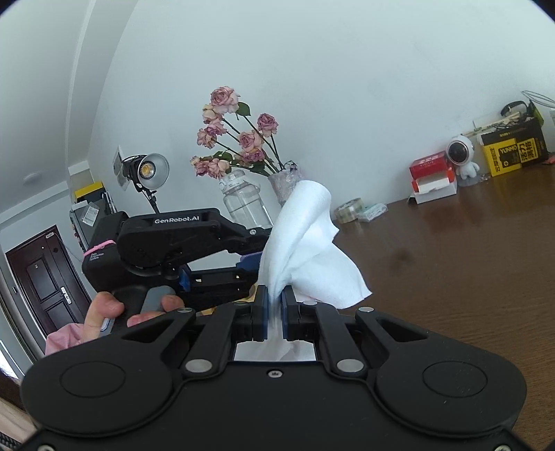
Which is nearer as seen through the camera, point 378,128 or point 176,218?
point 176,218

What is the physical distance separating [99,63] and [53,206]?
2.89 metres

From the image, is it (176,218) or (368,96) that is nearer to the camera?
(176,218)

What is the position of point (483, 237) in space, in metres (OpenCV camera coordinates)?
(0.323, 0.016, 0.299)

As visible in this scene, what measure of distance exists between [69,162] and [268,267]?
366.5 centimetres

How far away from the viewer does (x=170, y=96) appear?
117.3 cm

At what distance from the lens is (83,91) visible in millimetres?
1557

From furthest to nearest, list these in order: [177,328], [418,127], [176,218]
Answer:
1. [418,127]
2. [176,218]
3. [177,328]

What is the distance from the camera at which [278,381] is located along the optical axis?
0.168 ft

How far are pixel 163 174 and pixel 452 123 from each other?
1.22 m

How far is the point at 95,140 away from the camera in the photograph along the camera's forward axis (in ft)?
7.17

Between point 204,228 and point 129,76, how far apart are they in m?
1.82

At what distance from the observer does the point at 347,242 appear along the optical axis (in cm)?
61.2

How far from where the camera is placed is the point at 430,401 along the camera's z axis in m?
0.04

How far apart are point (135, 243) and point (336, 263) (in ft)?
0.46

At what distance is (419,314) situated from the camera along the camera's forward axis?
9.89 inches

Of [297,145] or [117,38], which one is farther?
[117,38]

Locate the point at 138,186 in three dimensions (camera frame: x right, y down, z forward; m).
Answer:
(-0.703, -0.214, 1.209)

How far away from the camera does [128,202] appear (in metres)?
2.14

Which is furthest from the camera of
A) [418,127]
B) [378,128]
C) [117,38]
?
[117,38]

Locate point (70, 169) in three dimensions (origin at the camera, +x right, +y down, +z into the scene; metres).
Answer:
(-2.725, -0.776, 2.628)

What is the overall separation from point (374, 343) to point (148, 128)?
1.71 metres

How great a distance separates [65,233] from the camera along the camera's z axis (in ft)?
10.17
